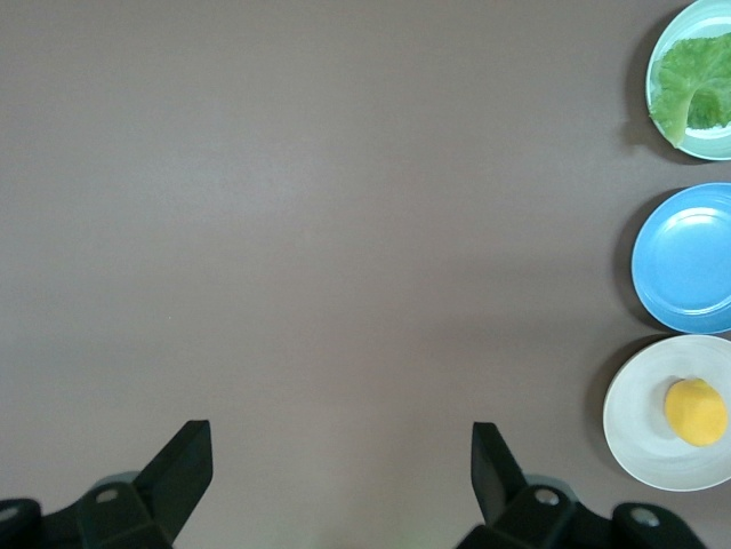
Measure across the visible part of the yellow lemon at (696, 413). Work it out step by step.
Physical size ≈ 8.5 cm
Opposite edges: (696, 379), (696, 445)
Size in the image = 445 - 379 = 66 px
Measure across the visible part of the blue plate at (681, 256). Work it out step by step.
Physical size ≈ 18.6 cm
Opposite edges: (681, 191), (681, 331)
Size in the image = 331 - 191 = 140 px
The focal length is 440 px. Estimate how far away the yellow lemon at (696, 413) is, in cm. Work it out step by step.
Depth = focal length · physical size / size in the image = 440 · 8.5 / 66 = 56.7 cm
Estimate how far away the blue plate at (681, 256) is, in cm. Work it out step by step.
Depth = focal length · physical size / size in the image = 440 · 18.6 / 140 = 58.5 cm
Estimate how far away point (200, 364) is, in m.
0.637
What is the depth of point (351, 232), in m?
0.603
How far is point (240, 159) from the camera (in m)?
0.594
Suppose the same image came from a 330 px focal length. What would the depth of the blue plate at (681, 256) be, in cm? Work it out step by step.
Depth = focal length · physical size / size in the image = 330 · 18.6 / 140 = 43.8 cm
